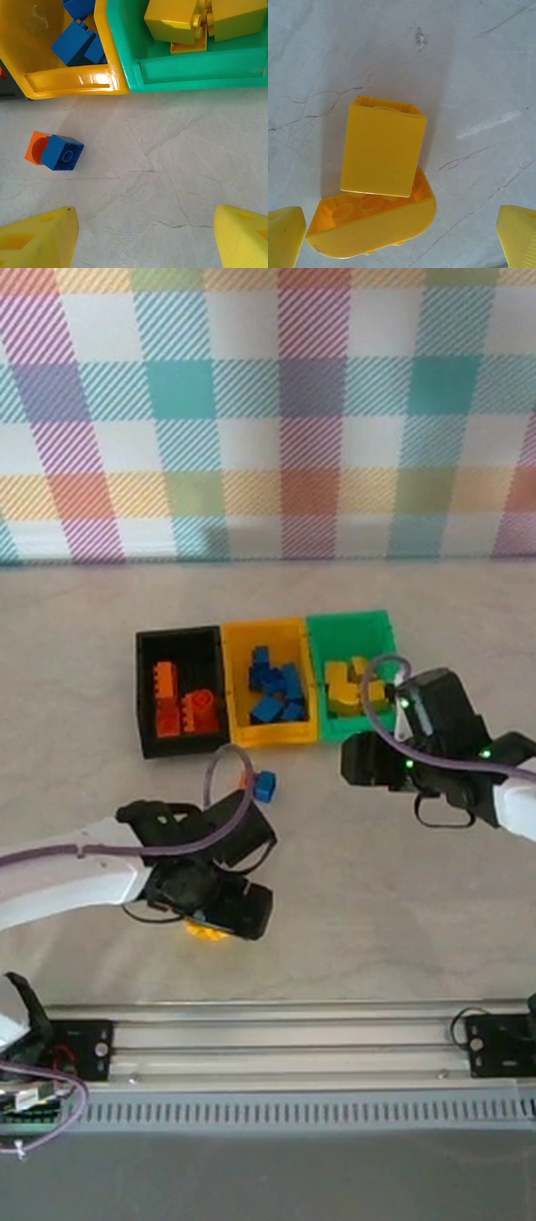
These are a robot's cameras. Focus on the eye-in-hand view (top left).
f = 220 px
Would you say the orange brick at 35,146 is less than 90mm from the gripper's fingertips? no
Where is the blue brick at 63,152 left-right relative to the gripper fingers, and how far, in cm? 8.0cm left
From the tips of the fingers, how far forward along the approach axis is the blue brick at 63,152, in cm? 11.9cm
